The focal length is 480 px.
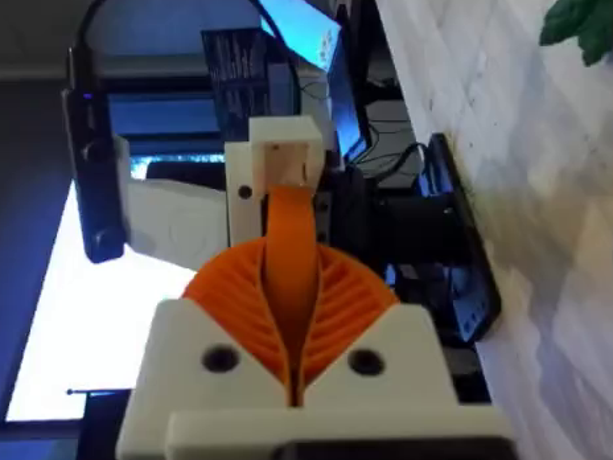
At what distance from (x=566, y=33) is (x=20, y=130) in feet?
11.26

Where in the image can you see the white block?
[276,165]

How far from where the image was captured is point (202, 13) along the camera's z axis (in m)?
2.83

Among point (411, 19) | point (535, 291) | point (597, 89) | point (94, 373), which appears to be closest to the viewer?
point (597, 89)

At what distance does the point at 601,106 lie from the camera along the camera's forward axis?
0.831 feet

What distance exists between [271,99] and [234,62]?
251 mm

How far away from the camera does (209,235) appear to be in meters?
0.33

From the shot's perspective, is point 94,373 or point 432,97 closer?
point 432,97

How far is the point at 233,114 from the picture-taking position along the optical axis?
82.29 inches

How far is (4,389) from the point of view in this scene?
7.045 feet

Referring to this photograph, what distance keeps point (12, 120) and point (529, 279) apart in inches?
137.25

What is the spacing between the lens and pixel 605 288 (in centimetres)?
25.5

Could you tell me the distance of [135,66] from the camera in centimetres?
310.1

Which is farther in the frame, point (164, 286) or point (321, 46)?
point (164, 286)

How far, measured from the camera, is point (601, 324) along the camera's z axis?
258mm

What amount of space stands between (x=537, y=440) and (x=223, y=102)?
189.7 cm

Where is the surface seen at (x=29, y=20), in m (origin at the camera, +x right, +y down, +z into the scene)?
(-1.704, -1.292, 2.858)

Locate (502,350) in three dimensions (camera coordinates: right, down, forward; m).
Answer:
(0.146, 0.090, 0.371)
